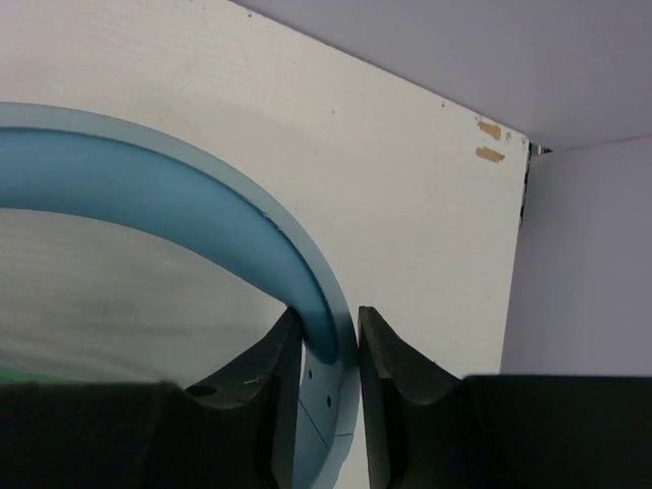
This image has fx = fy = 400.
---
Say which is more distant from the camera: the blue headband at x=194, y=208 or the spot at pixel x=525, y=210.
The spot at pixel x=525, y=210 is the farther one.
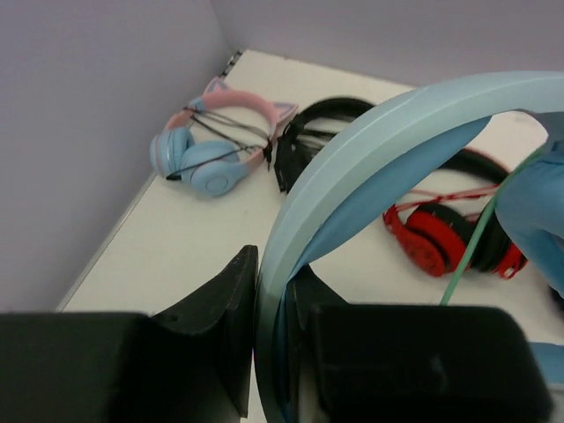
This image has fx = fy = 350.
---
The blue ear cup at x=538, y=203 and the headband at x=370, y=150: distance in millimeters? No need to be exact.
Straight line: 86 millimetres.
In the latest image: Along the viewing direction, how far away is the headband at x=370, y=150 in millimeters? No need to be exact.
Roughly 89 millimetres from the viewpoint.
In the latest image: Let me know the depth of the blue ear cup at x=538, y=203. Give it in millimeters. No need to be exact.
Maybe 130 millimetres.
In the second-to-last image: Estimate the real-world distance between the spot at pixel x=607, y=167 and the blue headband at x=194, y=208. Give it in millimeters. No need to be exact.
My estimate is 334 millimetres.
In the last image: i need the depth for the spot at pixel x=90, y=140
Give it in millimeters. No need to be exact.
That's 472 millimetres.
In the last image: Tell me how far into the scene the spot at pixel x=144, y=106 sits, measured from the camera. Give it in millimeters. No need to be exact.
It's about 536 millimetres away.
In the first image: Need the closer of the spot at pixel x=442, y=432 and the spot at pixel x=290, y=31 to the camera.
The spot at pixel x=442, y=432 is the nearer one.
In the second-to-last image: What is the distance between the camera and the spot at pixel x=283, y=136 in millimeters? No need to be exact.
I'd say 213 millimetres.
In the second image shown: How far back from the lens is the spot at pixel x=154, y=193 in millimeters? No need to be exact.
Estimated at 553 millimetres.
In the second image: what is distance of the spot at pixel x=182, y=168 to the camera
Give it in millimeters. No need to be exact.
471 millimetres, roughly.
